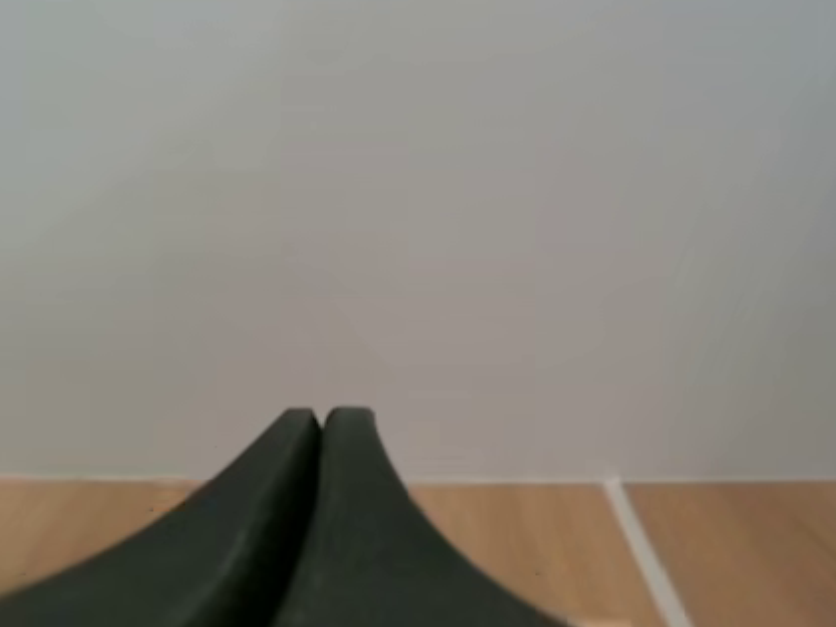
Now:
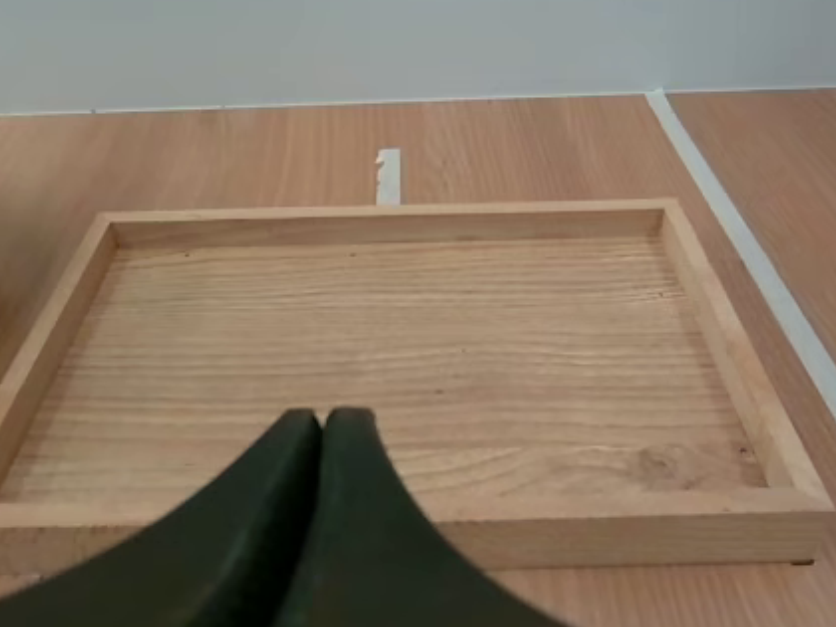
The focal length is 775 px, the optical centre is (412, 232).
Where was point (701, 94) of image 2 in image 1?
[655, 485]
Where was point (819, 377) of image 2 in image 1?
out of view
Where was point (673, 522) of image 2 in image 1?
out of view
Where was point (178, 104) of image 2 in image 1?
[162, 474]
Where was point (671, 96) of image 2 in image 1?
[628, 486]
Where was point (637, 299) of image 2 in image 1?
out of view
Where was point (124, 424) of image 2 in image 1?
out of view
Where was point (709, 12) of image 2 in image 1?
[655, 413]
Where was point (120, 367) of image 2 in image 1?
out of view
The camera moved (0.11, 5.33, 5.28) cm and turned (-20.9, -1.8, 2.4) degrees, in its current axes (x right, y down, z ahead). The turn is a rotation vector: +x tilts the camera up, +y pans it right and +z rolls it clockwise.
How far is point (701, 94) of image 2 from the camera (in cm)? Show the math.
In image 1: (655, 485)
Lens distortion: small
Corrected for the turn = (655, 485) rotated by (20.9, 1.8, -2.4) degrees = (674, 185)
Parallax in y = 185 - 94 = 91 px
Pixels from centre = 185 - 232 = -47 px
Depth = (focal length × move down - pixels from centre × move ahead) / parallax = (775 × 5.33 - (-47) × 5.28) / 91 = (4130.75 - (-248.16)) / 91 = 4378.91 / 91 = 48.1 cm
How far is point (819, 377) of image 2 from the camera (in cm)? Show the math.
In image 1: out of view, so can't triangulate
Depth by eye ≈ 28.3 cm
